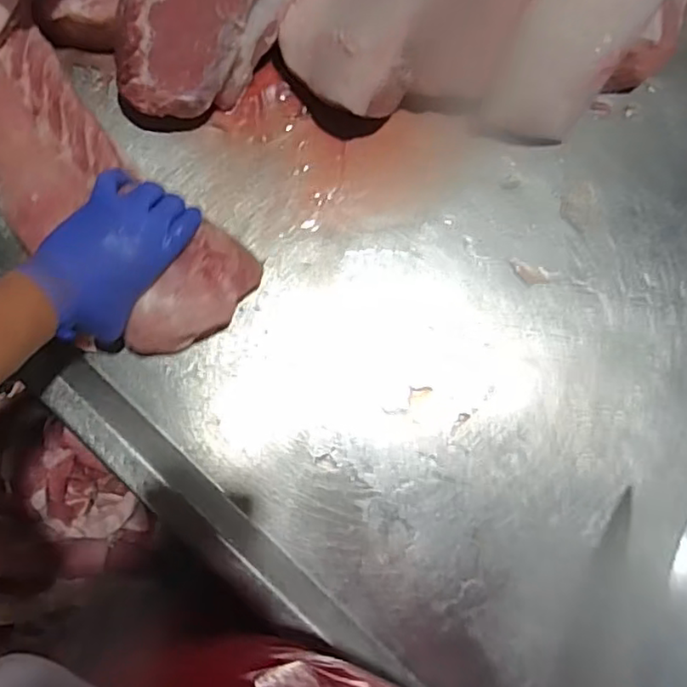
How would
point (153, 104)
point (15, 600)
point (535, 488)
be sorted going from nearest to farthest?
point (153, 104) < point (535, 488) < point (15, 600)

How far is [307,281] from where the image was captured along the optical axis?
23.50 inches

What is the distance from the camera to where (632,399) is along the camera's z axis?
61.8 cm

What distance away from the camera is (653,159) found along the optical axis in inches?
25.12

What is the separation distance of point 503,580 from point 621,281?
292 mm

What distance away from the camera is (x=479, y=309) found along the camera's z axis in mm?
612

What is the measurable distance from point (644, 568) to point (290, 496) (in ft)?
0.998

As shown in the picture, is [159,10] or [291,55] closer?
[159,10]

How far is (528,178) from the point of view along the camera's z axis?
620mm

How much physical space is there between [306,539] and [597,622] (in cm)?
25.4

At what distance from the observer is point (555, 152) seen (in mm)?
620

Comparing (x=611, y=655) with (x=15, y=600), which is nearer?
(x=611, y=655)

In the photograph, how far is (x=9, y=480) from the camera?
641 millimetres

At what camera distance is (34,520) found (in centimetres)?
65.6

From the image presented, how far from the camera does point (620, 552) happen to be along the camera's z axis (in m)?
0.601

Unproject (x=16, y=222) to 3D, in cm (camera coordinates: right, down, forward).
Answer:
(-29.7, -11.0, 51.4)

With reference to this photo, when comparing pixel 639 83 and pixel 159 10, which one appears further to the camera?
pixel 639 83

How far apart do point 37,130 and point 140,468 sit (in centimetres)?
31.7

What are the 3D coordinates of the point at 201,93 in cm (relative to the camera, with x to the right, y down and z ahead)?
(-13.4, -23.1, 54.5)

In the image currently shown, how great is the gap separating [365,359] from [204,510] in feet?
0.656

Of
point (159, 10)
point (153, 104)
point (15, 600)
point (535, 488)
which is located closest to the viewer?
point (159, 10)

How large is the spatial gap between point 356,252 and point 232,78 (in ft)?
0.673

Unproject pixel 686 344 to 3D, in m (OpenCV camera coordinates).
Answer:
(0.301, -0.003, 0.625)
